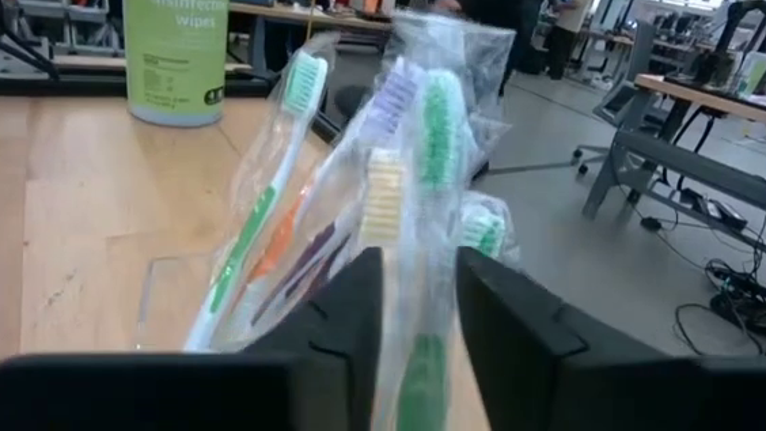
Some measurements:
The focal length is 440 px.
Q: how far are the fingertips from the shaft at pixel (x=414, y=341)? Report lengths in cm. Round it.
2
